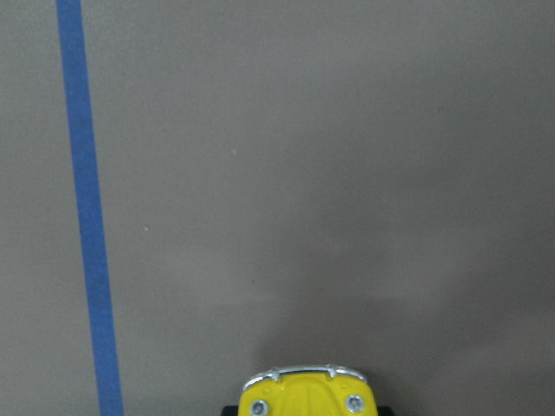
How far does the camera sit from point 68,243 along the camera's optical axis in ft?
0.552

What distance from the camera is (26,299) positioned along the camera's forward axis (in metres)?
0.171

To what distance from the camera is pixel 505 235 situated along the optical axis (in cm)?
15.6

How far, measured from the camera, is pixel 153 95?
0.162m

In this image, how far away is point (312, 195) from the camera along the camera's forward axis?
16.0 centimetres

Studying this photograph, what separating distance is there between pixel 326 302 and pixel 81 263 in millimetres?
103

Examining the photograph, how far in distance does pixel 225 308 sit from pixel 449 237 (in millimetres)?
94

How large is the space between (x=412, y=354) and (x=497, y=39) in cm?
12.7

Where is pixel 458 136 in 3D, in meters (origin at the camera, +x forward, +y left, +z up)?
(0.155, -0.070, 0.028)

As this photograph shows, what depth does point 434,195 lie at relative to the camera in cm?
15.7

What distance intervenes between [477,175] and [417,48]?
0.054 metres

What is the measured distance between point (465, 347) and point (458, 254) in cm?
3.7

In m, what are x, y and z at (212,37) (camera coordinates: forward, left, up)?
(0.159, 0.026, 0.068)

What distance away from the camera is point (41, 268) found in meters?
0.170

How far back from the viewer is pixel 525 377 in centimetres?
15.9

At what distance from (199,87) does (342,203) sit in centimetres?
7.4

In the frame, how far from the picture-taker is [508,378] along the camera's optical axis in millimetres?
159

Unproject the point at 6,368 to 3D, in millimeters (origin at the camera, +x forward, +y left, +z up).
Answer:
(174, 118, -69)
